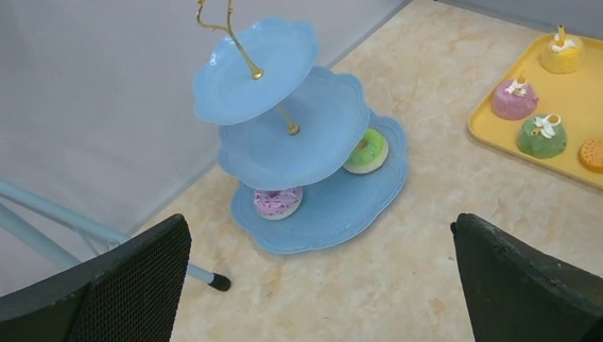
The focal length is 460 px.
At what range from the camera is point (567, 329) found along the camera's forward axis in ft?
0.259

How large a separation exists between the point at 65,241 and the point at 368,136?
461mm

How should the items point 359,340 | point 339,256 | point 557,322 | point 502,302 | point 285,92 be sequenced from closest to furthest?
1. point 557,322
2. point 502,302
3. point 285,92
4. point 359,340
5. point 339,256

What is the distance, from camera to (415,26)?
0.796m

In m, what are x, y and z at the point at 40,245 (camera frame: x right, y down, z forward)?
(-0.293, 0.084, 0.527)

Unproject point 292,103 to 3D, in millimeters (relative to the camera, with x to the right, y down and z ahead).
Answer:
(-11, -88, 601)

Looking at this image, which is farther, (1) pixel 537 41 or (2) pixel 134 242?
(1) pixel 537 41

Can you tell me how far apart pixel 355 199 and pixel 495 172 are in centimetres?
17.9

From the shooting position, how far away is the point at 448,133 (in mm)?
622

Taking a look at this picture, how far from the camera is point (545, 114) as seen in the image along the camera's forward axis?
57.7 cm

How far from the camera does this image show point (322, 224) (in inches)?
23.58

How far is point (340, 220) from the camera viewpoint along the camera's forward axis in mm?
592

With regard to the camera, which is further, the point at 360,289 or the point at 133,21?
the point at 133,21

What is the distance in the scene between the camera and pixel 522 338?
0.319 feet

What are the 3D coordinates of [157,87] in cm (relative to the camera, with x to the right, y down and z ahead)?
(-21.3, -12.4, 68.9)

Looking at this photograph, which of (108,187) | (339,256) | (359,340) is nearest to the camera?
(359,340)

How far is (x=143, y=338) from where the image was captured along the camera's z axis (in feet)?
0.368

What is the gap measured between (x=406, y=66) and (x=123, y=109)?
44.1cm

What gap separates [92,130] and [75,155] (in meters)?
0.045

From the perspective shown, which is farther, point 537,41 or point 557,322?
point 537,41

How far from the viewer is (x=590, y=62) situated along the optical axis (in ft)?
1.969

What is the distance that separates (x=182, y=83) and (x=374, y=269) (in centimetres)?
40.2

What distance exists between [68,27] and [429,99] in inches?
19.66
